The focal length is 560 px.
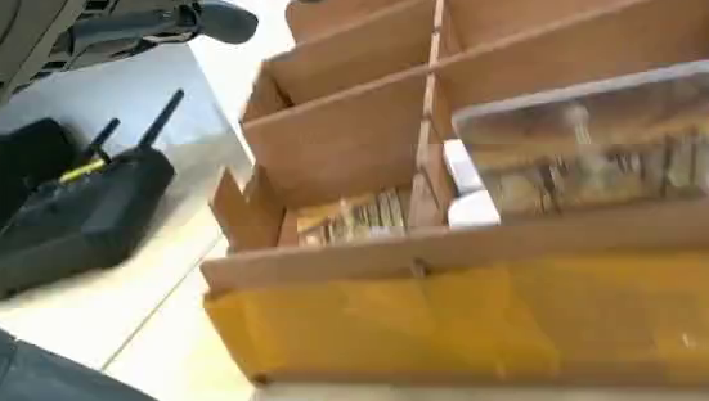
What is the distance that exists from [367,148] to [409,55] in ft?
0.18

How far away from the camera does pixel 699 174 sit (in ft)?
0.46

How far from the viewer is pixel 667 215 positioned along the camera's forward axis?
150 millimetres

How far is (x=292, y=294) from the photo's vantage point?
216 millimetres

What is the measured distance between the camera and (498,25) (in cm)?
25.4

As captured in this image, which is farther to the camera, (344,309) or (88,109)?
(88,109)

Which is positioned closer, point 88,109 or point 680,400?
point 680,400

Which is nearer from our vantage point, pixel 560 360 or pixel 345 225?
pixel 560 360

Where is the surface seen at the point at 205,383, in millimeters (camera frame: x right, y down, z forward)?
(-74, 91, 272)

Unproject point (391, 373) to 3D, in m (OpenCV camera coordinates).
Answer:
(0.014, 0.068, 0.222)

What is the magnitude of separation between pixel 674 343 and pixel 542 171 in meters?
0.07

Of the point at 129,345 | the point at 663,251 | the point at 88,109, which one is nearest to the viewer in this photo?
the point at 663,251

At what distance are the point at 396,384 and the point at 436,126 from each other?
103 millimetres

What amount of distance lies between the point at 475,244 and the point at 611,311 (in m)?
0.04

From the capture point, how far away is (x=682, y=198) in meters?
0.15

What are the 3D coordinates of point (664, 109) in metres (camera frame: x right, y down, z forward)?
(0.066, -0.019, 0.123)

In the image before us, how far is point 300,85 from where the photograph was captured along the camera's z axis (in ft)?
0.97

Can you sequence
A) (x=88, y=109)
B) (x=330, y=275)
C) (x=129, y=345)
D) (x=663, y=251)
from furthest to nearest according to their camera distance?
1. (x=88, y=109)
2. (x=129, y=345)
3. (x=330, y=275)
4. (x=663, y=251)

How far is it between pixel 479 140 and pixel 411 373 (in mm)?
115

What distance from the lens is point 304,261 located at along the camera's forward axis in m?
0.20

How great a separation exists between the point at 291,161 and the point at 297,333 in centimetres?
8.4

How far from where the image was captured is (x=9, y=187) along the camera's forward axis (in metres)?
0.68

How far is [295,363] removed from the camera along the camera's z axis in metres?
0.24
